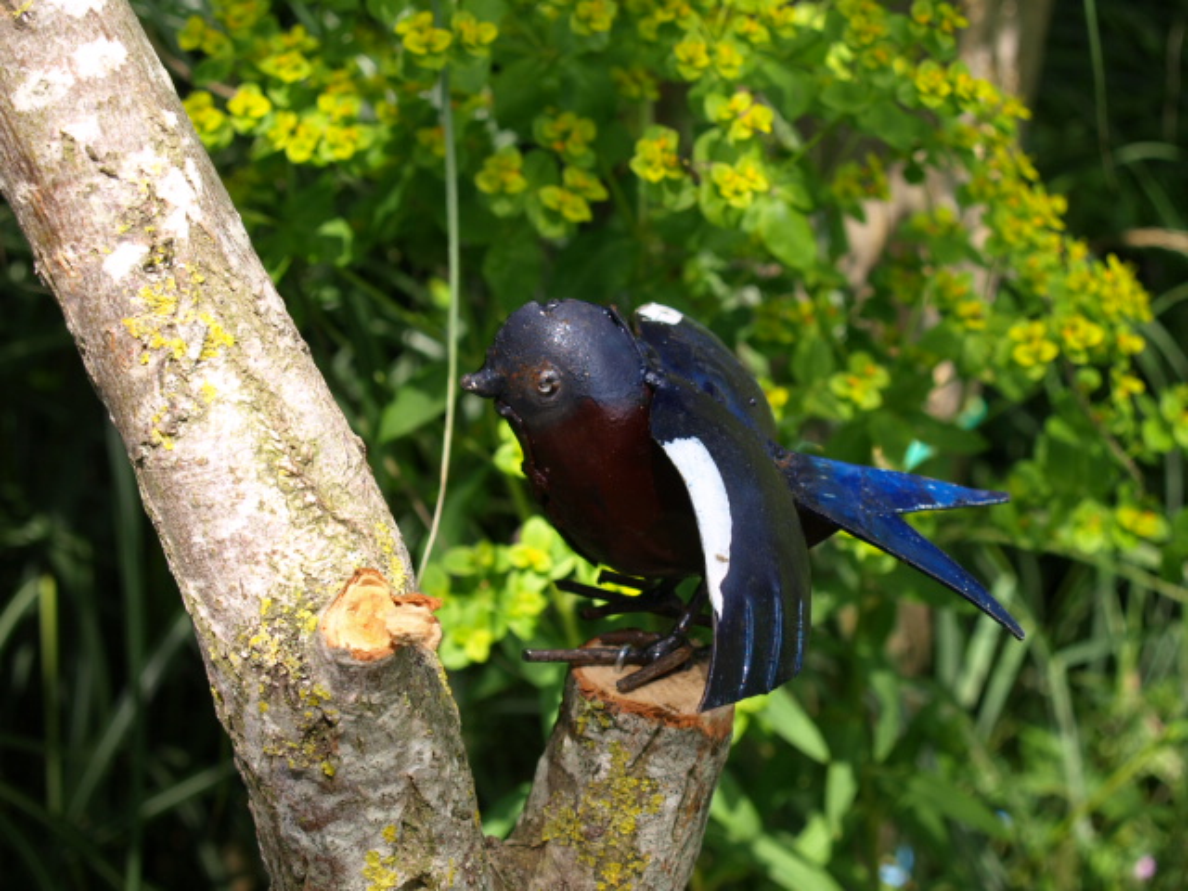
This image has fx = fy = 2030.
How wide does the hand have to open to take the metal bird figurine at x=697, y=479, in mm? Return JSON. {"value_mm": 85}
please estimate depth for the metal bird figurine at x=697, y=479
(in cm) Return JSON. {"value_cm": 55}
